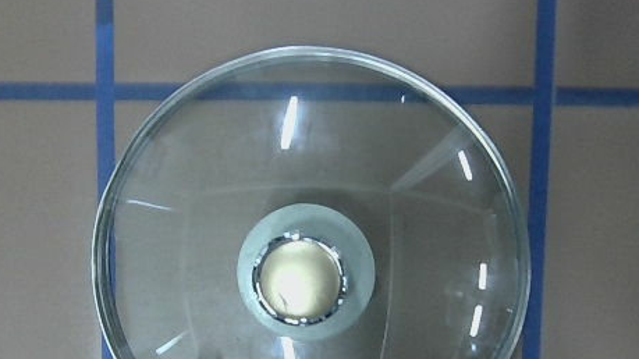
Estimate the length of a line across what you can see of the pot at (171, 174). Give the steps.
True size ≈ 23.3 cm
Opposite edges: (92, 264), (529, 264)
Apparent size = 529 - 92 = 437 px
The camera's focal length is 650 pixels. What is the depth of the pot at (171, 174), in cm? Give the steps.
Distance = focal length × true size / apparent size = 650 × 23.3 / 437 = 34.7 cm
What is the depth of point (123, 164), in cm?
33.8
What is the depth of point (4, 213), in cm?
35.9
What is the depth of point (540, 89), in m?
0.343
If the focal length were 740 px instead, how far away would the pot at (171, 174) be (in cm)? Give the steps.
Distance = focal length × true size / apparent size = 740 × 23.3 / 437 = 39.5 cm
